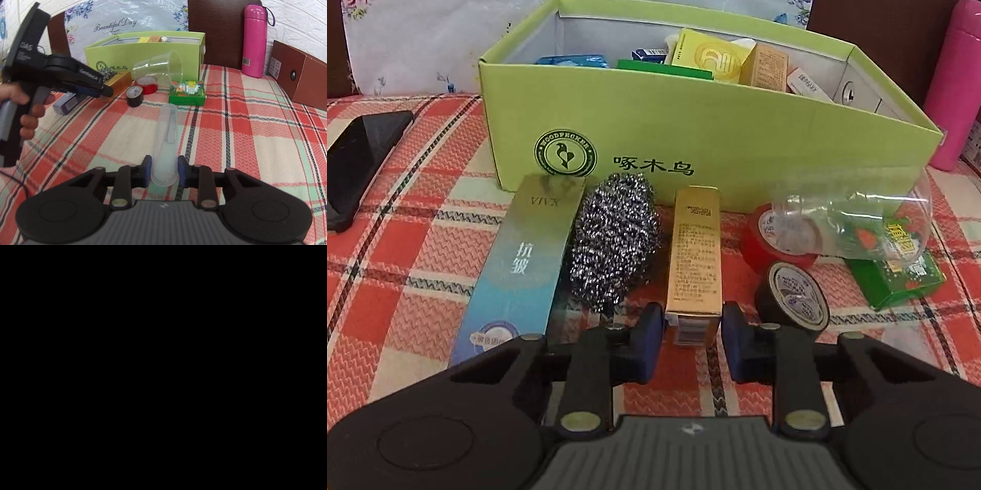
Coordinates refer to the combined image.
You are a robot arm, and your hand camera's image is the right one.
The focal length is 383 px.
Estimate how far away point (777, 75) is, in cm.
22.6
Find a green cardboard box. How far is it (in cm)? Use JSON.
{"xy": [646, 137], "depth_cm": 19.9}
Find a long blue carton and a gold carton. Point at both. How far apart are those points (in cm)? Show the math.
Long blue carton: at (518, 271), depth ≈ 15.6 cm
Gold carton: at (695, 250), depth ≈ 16.7 cm
Gap across the image ≈ 7.9 cm
Depth gap = 16.7 − 15.6 = 1.1 cm
Total distance = √(gap across the image² + depth gap²) = √(7.9² + 1.1²) = 8.0 cm
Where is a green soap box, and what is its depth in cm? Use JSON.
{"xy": [898, 276], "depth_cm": 20.8}
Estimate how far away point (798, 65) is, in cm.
32.1
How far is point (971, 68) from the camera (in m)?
0.29
